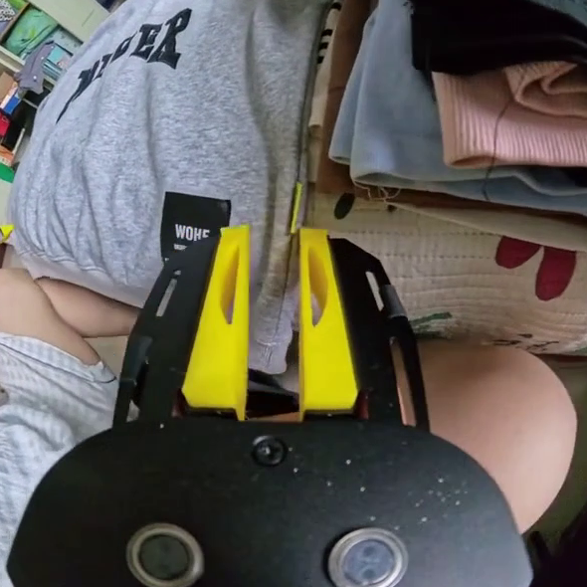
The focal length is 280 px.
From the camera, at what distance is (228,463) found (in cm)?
4.9

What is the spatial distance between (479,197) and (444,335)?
0.179 meters

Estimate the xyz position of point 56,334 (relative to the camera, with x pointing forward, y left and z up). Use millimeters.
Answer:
(405, 431, -99)

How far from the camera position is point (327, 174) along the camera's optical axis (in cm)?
16.7

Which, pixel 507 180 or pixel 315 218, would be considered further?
pixel 315 218

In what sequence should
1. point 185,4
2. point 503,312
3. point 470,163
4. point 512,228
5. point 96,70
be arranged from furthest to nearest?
point 96,70
point 185,4
point 503,312
point 512,228
point 470,163

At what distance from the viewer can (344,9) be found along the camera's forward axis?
0.511 feet

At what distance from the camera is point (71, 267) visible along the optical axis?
1.096 ft

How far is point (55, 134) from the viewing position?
32.5 cm

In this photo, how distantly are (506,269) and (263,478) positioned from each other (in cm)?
20.5

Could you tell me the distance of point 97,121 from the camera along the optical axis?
0.265 meters

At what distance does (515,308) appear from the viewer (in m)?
0.191

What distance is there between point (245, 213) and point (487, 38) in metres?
0.184

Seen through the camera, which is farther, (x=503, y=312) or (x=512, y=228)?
(x=503, y=312)

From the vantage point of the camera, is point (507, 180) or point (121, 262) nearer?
point (507, 180)

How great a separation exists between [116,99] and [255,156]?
0.256 metres

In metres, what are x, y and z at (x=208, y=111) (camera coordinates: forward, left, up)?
(0.212, 0.078, 0.164)

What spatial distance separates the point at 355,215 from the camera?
0.624ft

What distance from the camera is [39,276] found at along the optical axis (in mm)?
396

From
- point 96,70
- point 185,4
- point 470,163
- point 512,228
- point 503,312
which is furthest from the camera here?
point 96,70

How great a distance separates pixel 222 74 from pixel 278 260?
0.647 ft

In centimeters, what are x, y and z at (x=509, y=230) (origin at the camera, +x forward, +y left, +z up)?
(15.0, -14.3, 3.4)

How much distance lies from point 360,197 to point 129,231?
0.223 metres
